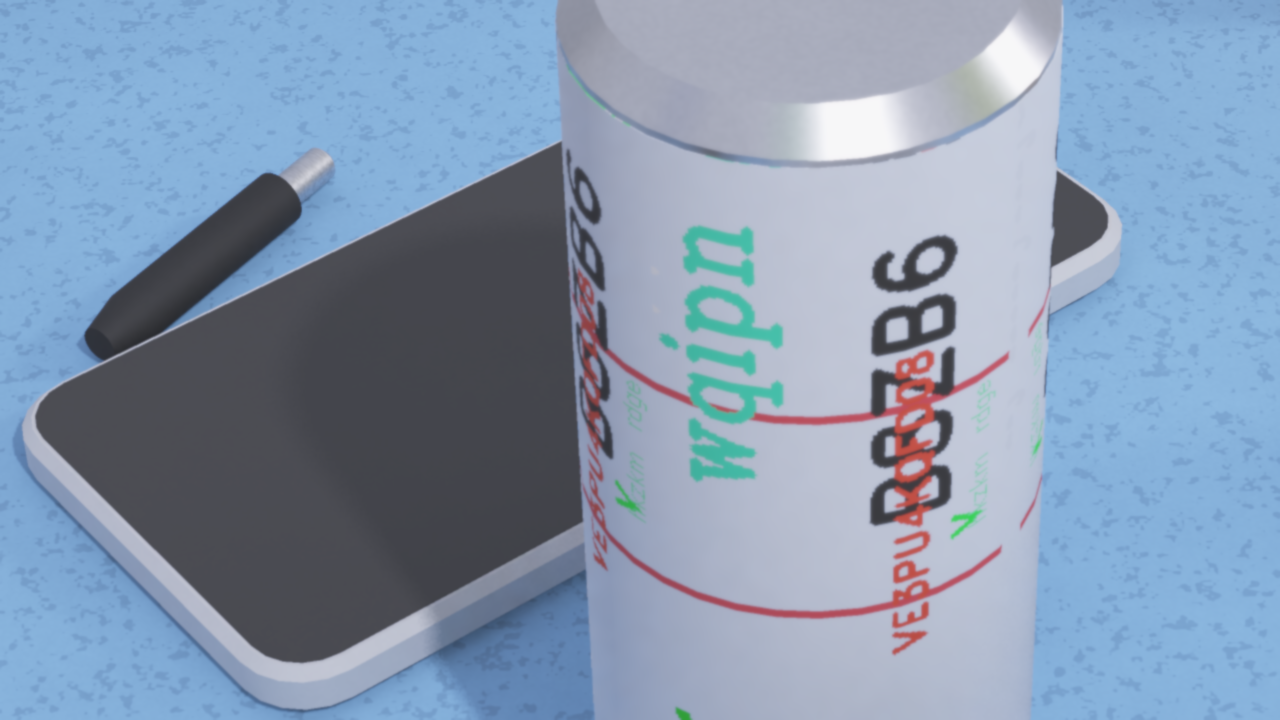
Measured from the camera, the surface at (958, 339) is 0.409 metres away.
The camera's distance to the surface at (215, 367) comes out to 0.555 metres.
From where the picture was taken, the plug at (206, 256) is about 0.575 metres away.
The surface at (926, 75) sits 0.392 metres from the camera.
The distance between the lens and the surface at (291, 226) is 0.593 metres.
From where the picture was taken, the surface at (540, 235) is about 0.576 metres away.
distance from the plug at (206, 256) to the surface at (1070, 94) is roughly 0.139 metres
